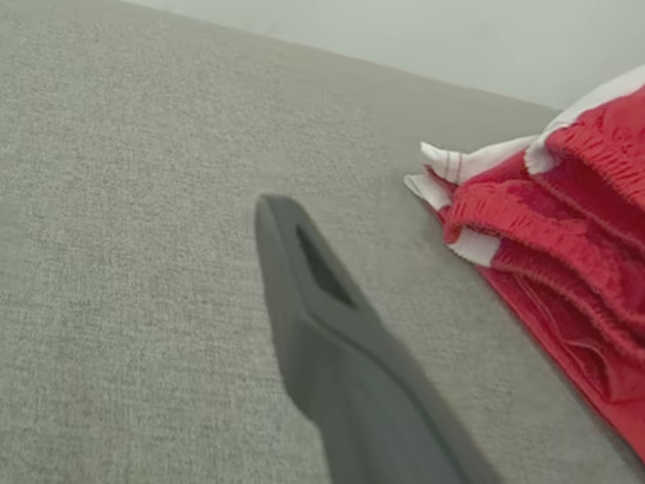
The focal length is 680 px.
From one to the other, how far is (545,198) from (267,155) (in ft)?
0.36

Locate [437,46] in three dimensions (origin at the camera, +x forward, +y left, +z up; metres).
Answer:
(0.675, -0.105, 0.184)

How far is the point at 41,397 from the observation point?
17.4 cm

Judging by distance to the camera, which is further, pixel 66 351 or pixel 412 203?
pixel 412 203

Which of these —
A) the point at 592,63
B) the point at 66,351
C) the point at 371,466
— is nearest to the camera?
the point at 371,466

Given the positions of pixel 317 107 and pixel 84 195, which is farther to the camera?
pixel 317 107

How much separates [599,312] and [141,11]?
273mm

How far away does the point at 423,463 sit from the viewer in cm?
7.1

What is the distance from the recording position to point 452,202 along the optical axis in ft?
1.01

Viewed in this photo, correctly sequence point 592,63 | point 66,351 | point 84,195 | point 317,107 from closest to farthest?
point 66,351 → point 84,195 → point 317,107 → point 592,63

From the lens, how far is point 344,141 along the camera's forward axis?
339mm

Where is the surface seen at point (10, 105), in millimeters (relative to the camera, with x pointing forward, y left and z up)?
(249, 122, 54)

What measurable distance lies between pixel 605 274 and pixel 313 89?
0.17 m

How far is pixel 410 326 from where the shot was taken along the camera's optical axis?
257 millimetres

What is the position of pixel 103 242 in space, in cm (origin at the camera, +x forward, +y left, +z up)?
(21.8, 7.1, -0.1)

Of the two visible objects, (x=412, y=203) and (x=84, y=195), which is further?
(x=412, y=203)

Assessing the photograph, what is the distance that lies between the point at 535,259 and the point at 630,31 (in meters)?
0.52

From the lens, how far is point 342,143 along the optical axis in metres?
0.34

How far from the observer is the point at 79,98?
27.3 cm

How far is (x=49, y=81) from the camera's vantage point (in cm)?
27.2

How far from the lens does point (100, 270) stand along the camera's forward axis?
0.690ft

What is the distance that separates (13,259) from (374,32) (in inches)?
20.15

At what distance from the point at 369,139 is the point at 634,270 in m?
0.12
